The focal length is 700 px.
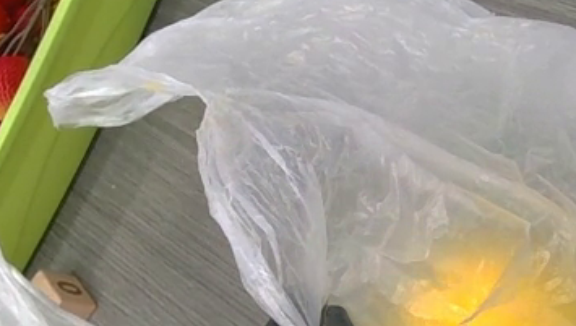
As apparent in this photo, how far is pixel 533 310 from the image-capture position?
10.43 inches

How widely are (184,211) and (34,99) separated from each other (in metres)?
0.104

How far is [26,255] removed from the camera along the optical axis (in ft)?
1.517

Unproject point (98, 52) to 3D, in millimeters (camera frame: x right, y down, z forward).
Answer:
(-115, -66, 444)

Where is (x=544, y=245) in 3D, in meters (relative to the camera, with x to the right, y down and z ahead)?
(0.101, 0.033, 0.269)

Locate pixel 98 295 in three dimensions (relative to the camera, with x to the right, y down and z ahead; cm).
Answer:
(-11.8, 8.4, 43.8)

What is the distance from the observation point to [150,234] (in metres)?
0.431

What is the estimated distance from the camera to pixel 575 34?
0.331m

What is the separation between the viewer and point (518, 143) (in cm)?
29.3

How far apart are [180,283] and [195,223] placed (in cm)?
3.6

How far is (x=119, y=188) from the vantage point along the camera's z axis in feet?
1.495

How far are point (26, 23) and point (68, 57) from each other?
59 mm

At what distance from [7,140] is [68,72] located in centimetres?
5.5

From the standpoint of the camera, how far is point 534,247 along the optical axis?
26.8cm

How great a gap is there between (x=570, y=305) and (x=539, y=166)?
6.0 cm

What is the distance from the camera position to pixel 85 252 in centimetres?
45.4

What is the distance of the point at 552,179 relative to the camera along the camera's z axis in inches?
11.37
